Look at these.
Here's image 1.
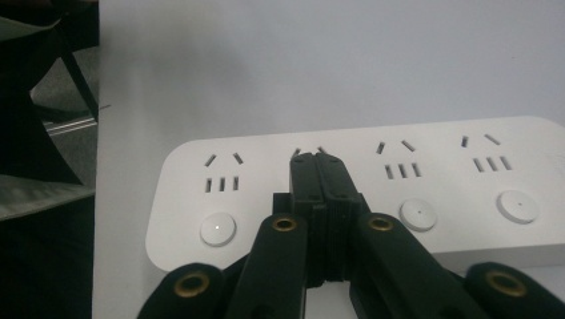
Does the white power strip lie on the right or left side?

right

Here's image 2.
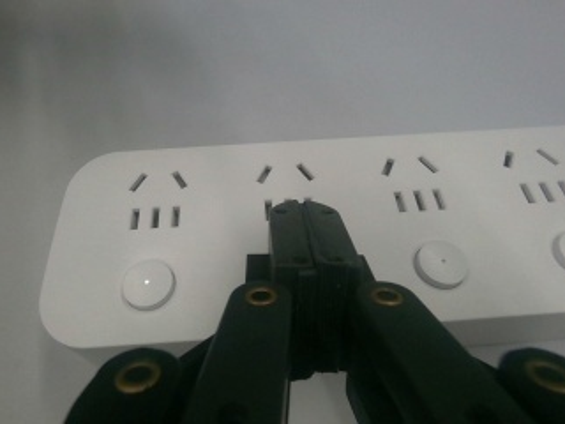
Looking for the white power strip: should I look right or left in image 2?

right

